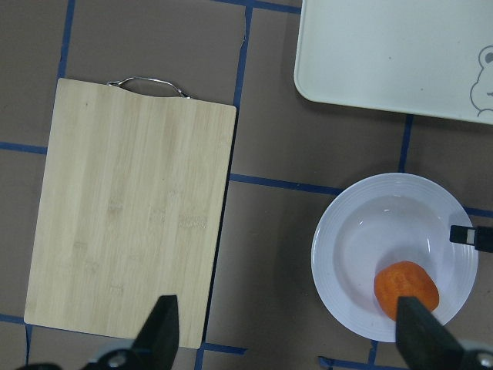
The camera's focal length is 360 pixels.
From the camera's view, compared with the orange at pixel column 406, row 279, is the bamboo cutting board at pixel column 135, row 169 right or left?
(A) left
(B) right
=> A
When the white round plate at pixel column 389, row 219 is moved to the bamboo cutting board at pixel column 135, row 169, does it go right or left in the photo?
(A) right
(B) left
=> B
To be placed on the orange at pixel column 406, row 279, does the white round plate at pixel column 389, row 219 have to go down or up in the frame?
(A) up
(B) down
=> B
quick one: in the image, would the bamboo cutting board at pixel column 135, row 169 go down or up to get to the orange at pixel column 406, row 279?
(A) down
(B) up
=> A
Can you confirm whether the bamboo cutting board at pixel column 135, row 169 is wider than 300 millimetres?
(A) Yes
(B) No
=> B
